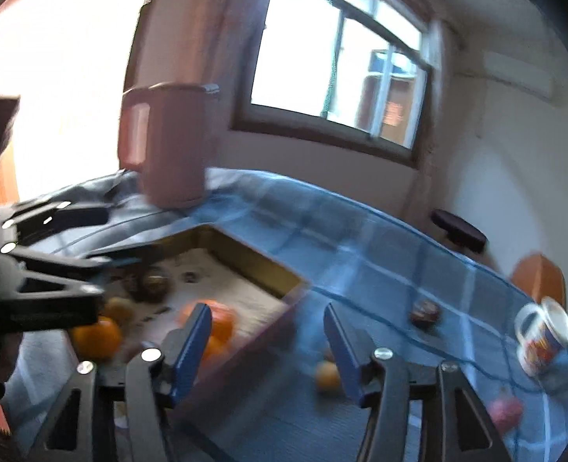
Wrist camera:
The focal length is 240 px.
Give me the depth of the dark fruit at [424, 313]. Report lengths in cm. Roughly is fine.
25

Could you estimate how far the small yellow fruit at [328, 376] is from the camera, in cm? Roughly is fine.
16

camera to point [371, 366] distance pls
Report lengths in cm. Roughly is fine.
7

